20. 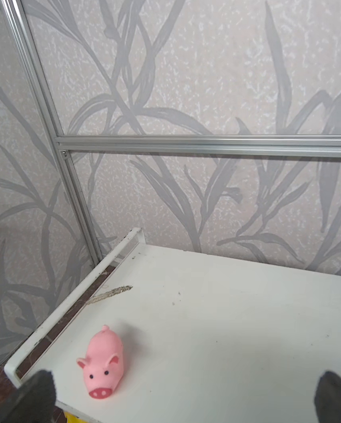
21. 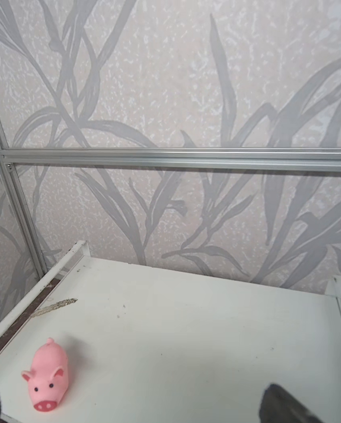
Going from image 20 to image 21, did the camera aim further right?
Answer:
Yes
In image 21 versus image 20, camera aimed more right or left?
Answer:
Right
